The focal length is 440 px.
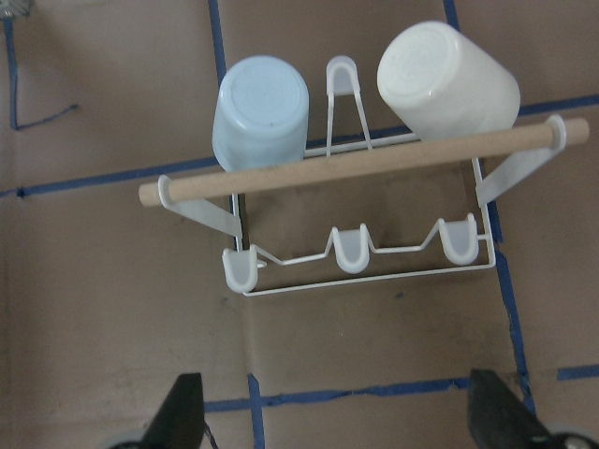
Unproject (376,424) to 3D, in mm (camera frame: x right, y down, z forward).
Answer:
(67, 178, 387)

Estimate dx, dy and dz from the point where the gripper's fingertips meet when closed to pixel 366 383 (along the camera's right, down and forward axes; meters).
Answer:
(0.047, 0.085, 0.232)

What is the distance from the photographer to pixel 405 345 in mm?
391

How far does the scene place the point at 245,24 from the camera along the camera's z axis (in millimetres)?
455

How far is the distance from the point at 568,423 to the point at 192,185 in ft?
1.197

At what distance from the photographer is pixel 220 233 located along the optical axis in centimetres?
42.8

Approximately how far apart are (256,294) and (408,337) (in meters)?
0.144

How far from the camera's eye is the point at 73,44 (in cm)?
48.1

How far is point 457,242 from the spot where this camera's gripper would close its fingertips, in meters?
0.126

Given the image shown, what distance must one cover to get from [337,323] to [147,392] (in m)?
0.195

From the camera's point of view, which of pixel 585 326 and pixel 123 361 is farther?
pixel 123 361

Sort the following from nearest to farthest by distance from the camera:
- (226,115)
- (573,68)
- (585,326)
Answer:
(226,115)
(585,326)
(573,68)

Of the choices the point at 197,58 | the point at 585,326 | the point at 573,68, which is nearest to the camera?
the point at 585,326

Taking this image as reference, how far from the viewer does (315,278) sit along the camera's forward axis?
410 millimetres

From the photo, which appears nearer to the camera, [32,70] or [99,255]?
[99,255]

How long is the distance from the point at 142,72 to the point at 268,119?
0.865 ft

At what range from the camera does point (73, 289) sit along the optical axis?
0.442m

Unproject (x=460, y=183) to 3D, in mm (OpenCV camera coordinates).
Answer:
(148, -38, 403)

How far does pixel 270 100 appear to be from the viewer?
272mm

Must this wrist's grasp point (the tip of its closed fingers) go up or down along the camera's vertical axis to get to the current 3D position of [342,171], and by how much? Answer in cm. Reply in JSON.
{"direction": "up", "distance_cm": 8.7}

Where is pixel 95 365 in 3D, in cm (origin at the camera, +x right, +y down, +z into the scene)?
(-20.3, 13.9, 42.9)

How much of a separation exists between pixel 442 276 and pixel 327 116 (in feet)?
0.617

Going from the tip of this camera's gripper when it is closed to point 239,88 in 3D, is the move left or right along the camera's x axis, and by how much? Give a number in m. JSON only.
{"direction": "left", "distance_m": 0.051}

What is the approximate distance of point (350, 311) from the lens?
40.2cm

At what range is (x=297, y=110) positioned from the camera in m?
0.274

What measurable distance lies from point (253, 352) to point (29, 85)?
1.257 feet

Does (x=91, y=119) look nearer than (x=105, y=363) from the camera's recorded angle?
No
